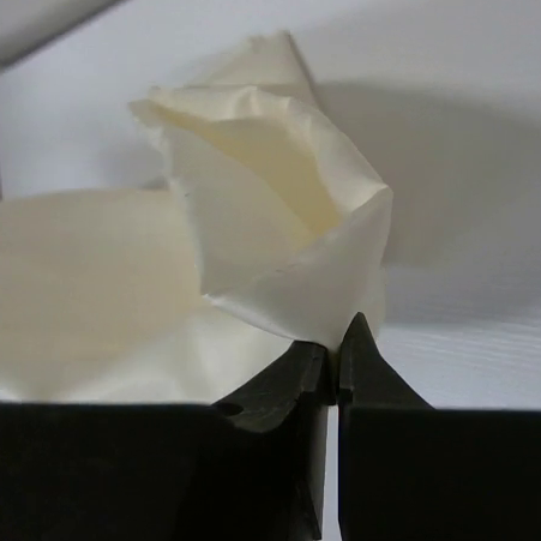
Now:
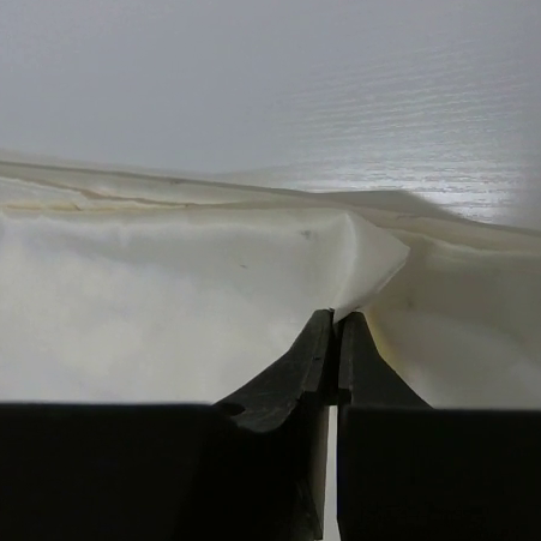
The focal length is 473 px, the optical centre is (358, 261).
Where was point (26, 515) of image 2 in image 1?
on the gripper
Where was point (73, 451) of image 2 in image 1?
on the gripper
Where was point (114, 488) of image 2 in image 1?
on the gripper
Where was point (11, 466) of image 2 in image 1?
on the gripper
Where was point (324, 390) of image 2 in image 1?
on the gripper
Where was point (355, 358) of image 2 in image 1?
on the gripper
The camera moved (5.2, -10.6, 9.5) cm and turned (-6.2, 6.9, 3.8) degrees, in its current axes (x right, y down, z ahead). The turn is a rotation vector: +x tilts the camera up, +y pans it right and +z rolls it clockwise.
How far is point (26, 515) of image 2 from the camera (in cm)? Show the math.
Same point in image 1: it moves with the camera, so can't triangulate
Depth by eye ≈ 2.9 cm
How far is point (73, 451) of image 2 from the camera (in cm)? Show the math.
Same point in image 1: it moves with the camera, so can't triangulate
Depth by eye ≈ 3.2 cm
